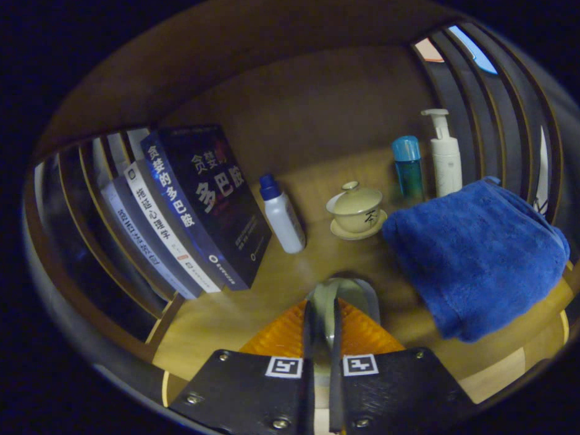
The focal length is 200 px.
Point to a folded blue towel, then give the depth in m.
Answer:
(477, 256), 0.108 m

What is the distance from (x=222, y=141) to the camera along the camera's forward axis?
0.314 metres

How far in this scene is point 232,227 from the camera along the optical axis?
0.282 metres

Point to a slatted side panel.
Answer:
[90, 231]

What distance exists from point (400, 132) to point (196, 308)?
47.3cm

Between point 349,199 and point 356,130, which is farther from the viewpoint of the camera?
point 356,130

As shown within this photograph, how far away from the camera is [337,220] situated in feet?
0.914

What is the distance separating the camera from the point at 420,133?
0.272 meters

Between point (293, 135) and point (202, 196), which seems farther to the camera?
point (293, 135)

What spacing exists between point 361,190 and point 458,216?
0.149 meters

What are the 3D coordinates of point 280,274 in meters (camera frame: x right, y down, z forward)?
(-0.015, 0.092, 0.277)

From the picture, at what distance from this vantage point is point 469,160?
215mm

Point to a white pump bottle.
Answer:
[445, 154]

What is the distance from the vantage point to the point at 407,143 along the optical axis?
21.3 cm

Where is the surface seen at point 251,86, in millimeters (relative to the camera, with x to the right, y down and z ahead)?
(-79, -261, 279)

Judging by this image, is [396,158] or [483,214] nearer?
[483,214]

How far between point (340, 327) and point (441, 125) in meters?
0.304

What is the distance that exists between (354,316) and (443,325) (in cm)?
7.8

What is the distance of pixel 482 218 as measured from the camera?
13.5 centimetres

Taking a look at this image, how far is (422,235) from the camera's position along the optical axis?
15.7 cm
